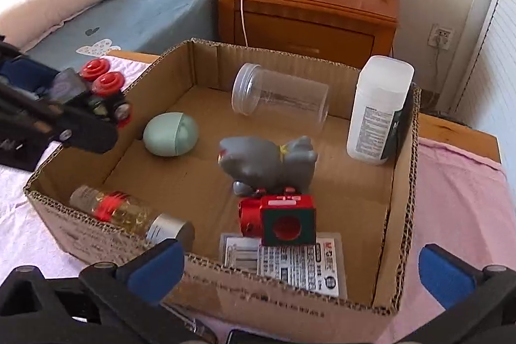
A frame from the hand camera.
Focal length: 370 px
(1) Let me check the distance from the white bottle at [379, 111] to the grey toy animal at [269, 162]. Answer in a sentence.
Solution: The estimated distance from the grey toy animal to the white bottle is 0.104 metres.
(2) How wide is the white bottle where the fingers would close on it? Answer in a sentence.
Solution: Edge to edge, the white bottle spans 0.040 metres.
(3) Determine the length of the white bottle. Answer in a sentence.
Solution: Along its longest axis, the white bottle measures 0.099 metres.
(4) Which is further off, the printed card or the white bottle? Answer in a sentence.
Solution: Between the printed card and the white bottle, the one lying at greater depth is the white bottle.
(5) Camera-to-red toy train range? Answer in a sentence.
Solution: From the lens, the red toy train is about 0.231 metres away.
